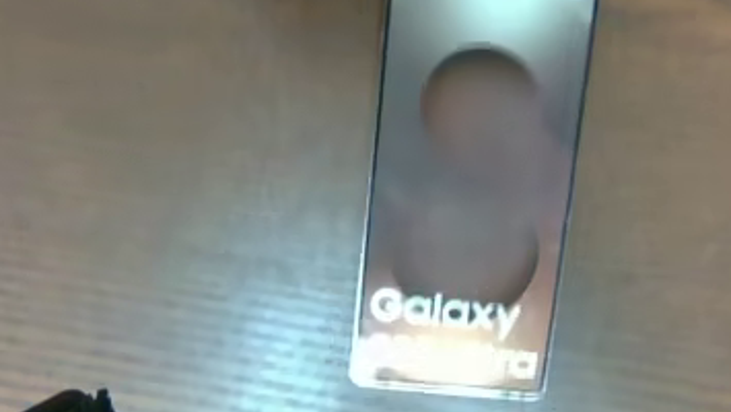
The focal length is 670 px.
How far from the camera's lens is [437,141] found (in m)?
0.252

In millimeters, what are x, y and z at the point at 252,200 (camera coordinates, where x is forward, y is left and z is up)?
(264, 43, 2)

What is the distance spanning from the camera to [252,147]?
0.855 ft

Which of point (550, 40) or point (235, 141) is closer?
point (550, 40)

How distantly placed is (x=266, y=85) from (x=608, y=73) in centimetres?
13.1

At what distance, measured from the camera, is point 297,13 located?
25.2 centimetres

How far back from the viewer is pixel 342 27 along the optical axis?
0.252 m

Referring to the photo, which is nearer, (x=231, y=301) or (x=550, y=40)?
(x=550, y=40)

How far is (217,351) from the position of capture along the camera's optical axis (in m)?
0.275

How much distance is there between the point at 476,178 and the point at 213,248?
0.106 meters

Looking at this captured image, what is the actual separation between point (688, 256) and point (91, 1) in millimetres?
251

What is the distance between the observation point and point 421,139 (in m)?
0.252

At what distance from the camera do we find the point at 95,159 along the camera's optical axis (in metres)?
0.264

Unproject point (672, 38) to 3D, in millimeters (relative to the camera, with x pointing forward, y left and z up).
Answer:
(248, -119, 65)

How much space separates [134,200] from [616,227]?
18.9 cm

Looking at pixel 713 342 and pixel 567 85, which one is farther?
pixel 713 342

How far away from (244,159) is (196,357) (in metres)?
0.082

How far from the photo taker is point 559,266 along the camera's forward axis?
10.10 inches

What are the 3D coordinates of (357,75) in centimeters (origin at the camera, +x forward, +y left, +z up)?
(25.5, 0.3, 5.0)

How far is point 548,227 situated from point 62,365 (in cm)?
20.0

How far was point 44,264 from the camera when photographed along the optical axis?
272 millimetres
